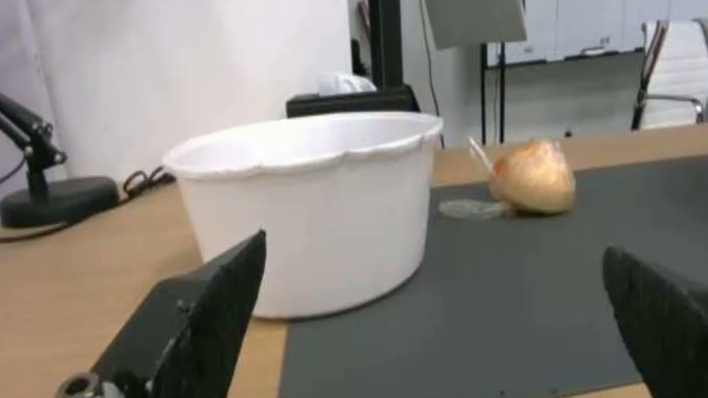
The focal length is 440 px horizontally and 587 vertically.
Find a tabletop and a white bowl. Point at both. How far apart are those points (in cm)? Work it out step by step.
Tabletop: at (65, 312), depth ≈ 37.2 cm
White bowl: at (314, 205), depth ≈ 29.0 cm
Difference in the image plane ≈ 23.8 cm
Depth difference = 37.2 - 29.0 = 8.2 cm
Distance = sqrt(difference in the image plane^2 + depth difference^2) = sqrt(23.8^2 + 8.2^2) = 25.2 cm
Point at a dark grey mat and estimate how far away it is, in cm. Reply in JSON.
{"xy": [526, 312], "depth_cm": 31.5}
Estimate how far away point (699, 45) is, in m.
2.435
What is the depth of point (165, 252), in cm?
48.0
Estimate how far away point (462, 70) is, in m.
2.912
